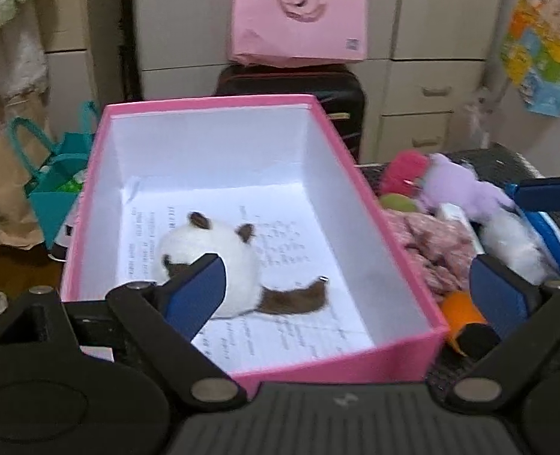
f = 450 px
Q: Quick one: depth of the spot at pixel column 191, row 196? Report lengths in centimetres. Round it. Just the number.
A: 47
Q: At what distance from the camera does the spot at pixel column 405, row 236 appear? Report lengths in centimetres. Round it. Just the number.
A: 38
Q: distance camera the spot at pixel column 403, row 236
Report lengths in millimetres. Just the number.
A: 375
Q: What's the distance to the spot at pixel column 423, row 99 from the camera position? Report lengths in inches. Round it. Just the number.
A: 52
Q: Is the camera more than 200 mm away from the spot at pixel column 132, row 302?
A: Nope.
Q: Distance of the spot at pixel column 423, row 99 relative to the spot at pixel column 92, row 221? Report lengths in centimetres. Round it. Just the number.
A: 123
